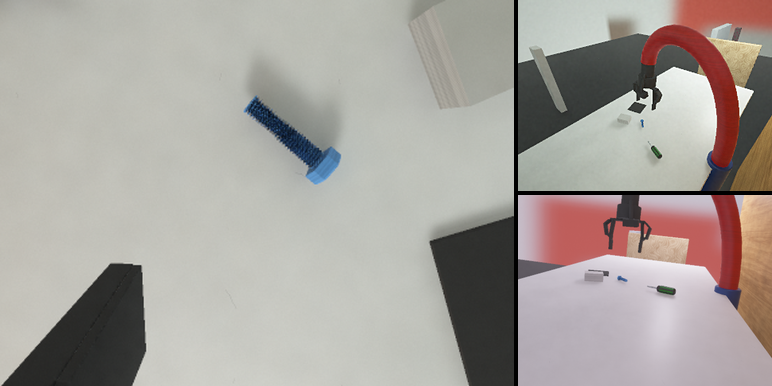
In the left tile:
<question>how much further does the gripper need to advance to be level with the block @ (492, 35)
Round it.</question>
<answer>8 cm</answer>
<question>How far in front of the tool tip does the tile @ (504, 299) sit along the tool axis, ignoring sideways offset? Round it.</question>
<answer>9 cm</answer>
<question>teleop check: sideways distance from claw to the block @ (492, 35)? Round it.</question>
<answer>right 7 cm</answer>
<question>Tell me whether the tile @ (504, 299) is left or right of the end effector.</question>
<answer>right</answer>
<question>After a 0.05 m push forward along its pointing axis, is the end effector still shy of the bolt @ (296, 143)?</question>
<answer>yes</answer>
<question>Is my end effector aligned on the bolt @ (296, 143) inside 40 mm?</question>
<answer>yes</answer>
